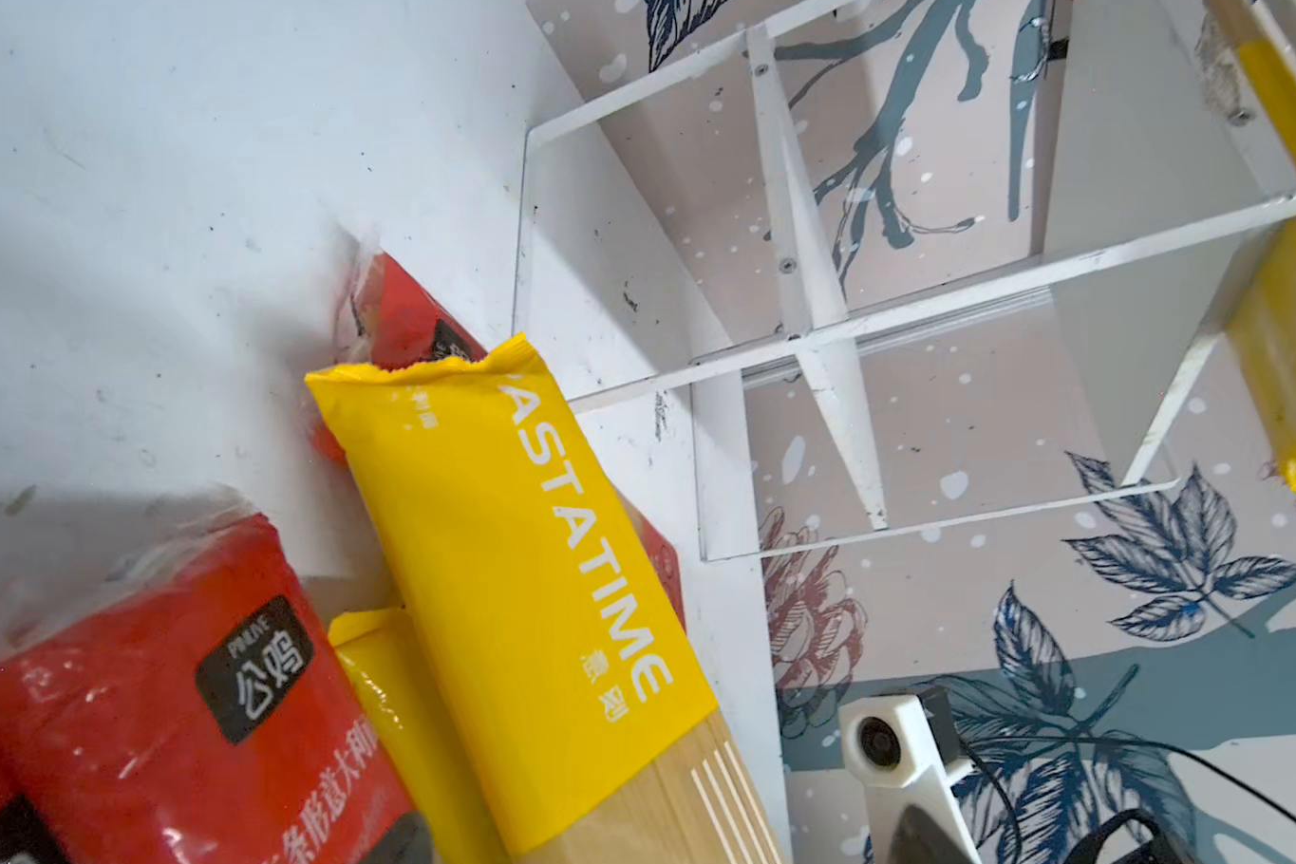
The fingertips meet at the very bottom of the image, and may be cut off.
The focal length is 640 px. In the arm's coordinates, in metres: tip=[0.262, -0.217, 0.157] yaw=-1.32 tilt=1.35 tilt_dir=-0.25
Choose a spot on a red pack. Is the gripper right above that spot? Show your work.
Red pack: pixel (178, 726)
Where the gripper would land: (186, 862)
Offset right in the image ≈ -0.011 m
Offset up in the image ≈ 0.023 m
Image right, in the arm's axes = (cos(yaw), sin(yaw)) = (cos(-1.32), sin(-1.32)) = (0.248, -0.969)
Image up, in the arm's axes = (-sin(yaw), cos(yaw)) = (0.969, 0.248)
Move = offset right × image right + offset up × image up = -0.011 × (0.248, -0.969) + 0.023 × (0.969, 0.248) = (0.020, 0.016) m
Goal = tip + move = (0.262, -0.217) + (0.020, 0.016) = (0.282, -0.201) m
Length of the move = √(0.020² + 0.016²) = 0.026 m
Lined up (within 0.02 m)? 0.026 ≥ 0.02, so no
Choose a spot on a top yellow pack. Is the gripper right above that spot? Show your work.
Top yellow pack: pixel (564, 663)
Where the gripper would land: (186, 862)
Offset right in the image ≈ 0.075 m
Offset up in the image ≈ 0.053 m
Image right, in the arm's axes = (cos(yaw), sin(yaw)) = (cos(-1.32), sin(-1.32)) = (0.248, -0.969)
Image up, in the arm's axes = (-sin(yaw), cos(yaw)) = (0.969, 0.248)
Move = offset right × image right + offset up × image up = 0.075 × (0.248, -0.969) + 0.053 × (0.969, 0.248) = (0.070, -0.060) m
Goal = tip + move = (0.262, -0.217) + (0.070, -0.060) = (0.332, -0.277) m
Length of the move = √(0.070² + (-0.060)²) = 0.092 m
Lined up (within 0.02 m)? 0.092 ≥ 0.02, so no
